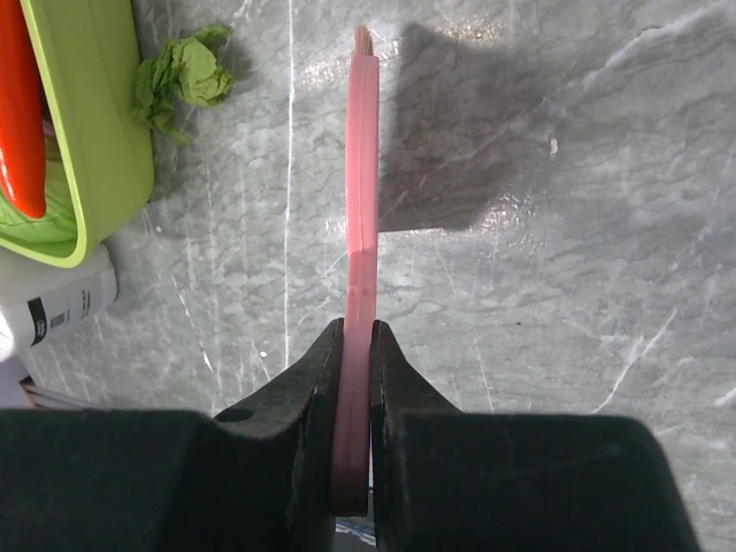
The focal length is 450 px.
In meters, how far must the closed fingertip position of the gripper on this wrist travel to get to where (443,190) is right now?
0.129

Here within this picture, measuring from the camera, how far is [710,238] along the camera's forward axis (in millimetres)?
200

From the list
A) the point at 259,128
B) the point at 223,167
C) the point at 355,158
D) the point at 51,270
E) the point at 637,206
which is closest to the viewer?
the point at 355,158

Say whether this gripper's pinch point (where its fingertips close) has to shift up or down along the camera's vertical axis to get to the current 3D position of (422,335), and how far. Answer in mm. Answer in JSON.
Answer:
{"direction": "down", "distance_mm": 23}

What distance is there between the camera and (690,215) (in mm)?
200

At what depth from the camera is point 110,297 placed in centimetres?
46.7

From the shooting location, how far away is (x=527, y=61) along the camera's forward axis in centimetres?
20.5

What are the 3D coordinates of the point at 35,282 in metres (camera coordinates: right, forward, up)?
(-0.300, 0.392, -0.008)

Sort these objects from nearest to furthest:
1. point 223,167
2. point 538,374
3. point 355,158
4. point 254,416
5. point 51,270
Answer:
point 254,416, point 355,158, point 538,374, point 223,167, point 51,270

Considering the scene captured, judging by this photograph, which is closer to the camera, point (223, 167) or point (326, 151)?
point (326, 151)

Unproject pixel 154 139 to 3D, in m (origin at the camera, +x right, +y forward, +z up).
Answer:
(-0.172, 0.348, 0.104)

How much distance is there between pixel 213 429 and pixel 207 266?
0.373m

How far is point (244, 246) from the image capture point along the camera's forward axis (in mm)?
351

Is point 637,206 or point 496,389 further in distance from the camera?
point 496,389

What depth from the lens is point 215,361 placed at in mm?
444

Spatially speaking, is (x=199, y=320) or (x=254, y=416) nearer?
(x=254, y=416)

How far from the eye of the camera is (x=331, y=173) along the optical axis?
282 mm

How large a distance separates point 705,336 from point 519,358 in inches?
3.75

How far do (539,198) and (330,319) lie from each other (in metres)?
0.177

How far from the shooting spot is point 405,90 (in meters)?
0.238

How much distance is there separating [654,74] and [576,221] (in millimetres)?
71

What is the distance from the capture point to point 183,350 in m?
0.464

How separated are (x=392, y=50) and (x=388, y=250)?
0.115 metres

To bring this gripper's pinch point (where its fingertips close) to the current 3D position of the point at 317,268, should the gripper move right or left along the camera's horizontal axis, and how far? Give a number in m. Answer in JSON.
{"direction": "left", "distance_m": 0.036}

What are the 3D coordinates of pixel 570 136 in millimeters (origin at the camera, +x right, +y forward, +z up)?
(91, 209, 64)

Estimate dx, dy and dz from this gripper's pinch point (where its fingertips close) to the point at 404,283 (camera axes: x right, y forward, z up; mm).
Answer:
(23, 143, 12)

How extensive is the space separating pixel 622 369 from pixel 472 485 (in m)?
0.255
